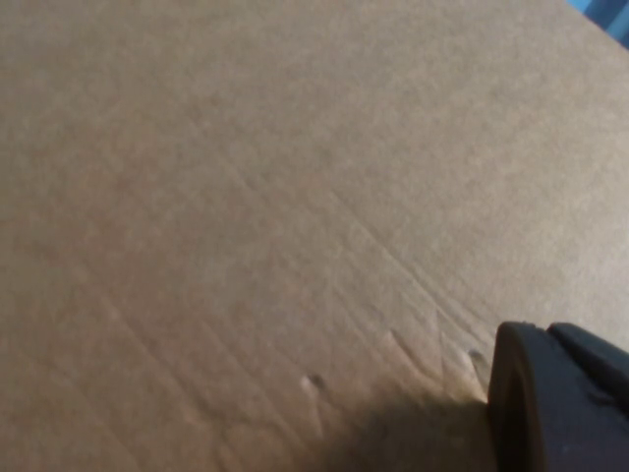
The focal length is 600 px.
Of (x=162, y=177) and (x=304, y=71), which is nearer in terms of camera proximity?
(x=162, y=177)

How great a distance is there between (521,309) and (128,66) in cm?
8.0

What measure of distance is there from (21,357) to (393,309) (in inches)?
2.03

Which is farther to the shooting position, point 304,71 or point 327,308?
point 304,71

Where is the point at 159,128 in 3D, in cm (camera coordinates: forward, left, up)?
(10.0, 2.6, 1.9)

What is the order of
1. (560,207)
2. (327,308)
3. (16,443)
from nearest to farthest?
(16,443) → (327,308) → (560,207)

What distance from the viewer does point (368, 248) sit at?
0.098 meters

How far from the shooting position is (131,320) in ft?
0.258

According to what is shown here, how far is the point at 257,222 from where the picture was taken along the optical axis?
0.094m

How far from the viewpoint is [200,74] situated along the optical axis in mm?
110

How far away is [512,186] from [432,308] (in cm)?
3.8

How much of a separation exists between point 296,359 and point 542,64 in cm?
10.7

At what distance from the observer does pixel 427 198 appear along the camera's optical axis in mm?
109

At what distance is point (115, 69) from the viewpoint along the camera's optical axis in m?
0.105

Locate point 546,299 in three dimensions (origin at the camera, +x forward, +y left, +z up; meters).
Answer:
(0.104, -0.040, -0.010)

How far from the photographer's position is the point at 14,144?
9.0 centimetres

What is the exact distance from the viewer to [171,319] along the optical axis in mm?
80

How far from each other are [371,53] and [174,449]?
0.093 metres

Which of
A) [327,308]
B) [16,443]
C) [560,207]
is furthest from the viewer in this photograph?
[560,207]

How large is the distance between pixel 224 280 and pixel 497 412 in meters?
0.043

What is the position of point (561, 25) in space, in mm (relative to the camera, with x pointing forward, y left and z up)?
(164, -67, 59)

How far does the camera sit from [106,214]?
0.087 meters

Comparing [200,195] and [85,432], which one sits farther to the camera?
[200,195]
